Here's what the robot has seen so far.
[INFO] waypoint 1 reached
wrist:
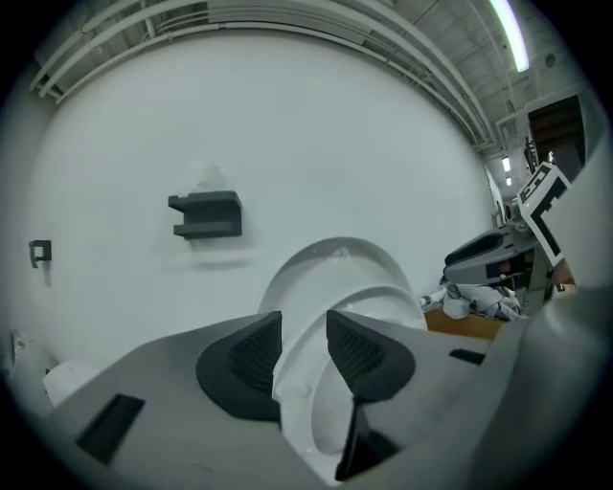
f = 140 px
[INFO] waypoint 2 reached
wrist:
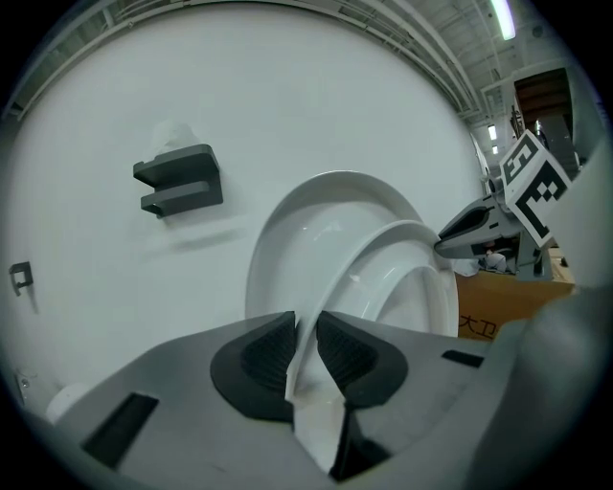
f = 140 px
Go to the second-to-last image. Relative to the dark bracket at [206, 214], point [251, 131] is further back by 6.1 cm.
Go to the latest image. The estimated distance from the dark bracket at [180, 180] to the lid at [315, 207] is 31.1 cm.
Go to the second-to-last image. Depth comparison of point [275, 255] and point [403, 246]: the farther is point [403, 246].
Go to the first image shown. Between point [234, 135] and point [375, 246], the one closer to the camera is point [375, 246].
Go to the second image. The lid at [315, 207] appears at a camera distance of 19.5 cm.
